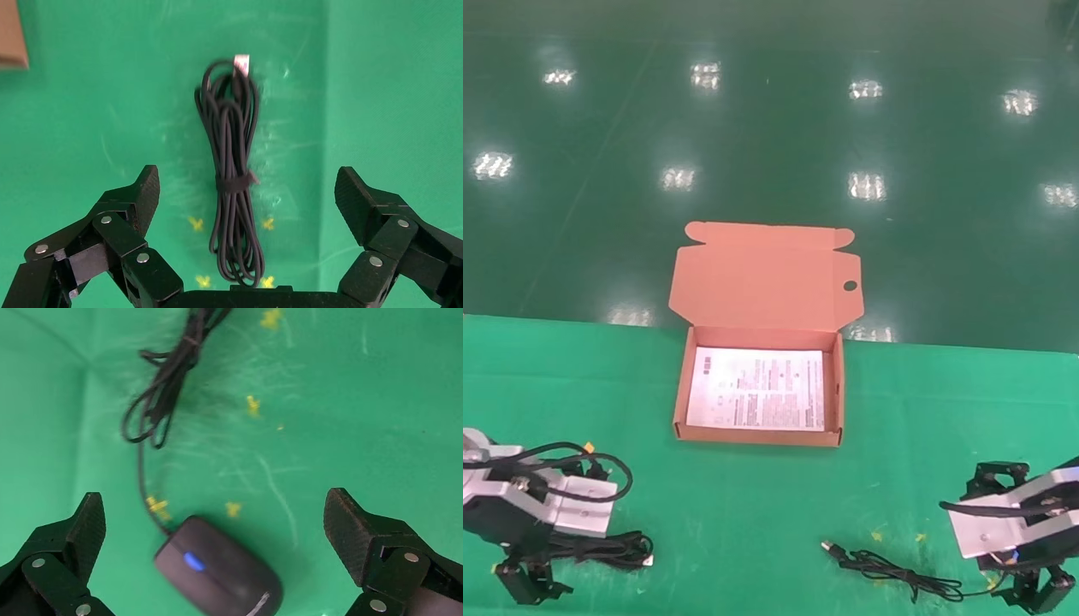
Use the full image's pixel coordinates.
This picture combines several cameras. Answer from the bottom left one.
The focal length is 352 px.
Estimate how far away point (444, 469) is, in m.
0.281
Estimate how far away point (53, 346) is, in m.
0.214
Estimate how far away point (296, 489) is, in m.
0.265
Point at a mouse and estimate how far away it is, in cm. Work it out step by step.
Location: (219, 570)
Edges: (196, 607), (244, 547)
Apparent size = √((244 − 196)² + (607 − 547)²) = 77 px
Actual size ≈ 5.7 cm
Distance = focal length × actual size / apparent size = 352 × 5.7 / 77 = 26.1 cm
